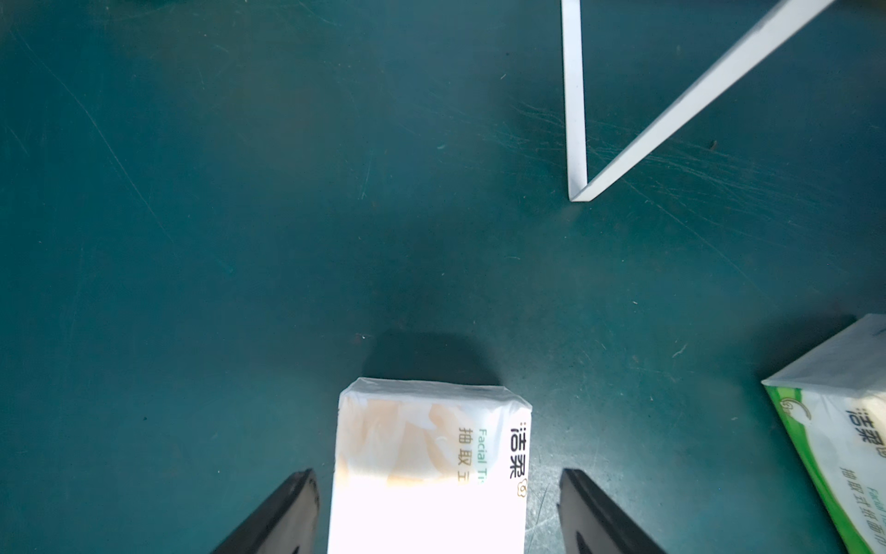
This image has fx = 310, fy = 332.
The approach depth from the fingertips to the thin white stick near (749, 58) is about 4.0 centimetres.
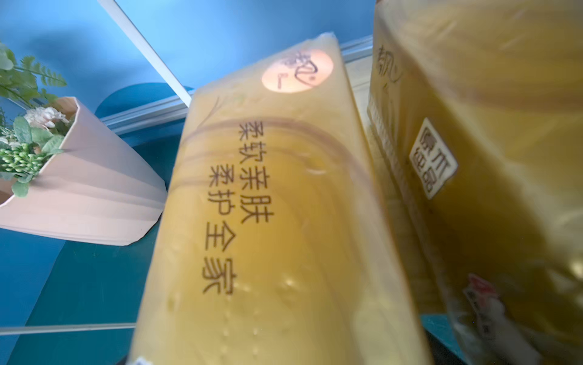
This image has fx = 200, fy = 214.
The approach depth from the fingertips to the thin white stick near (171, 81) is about 16.0 centimetres.
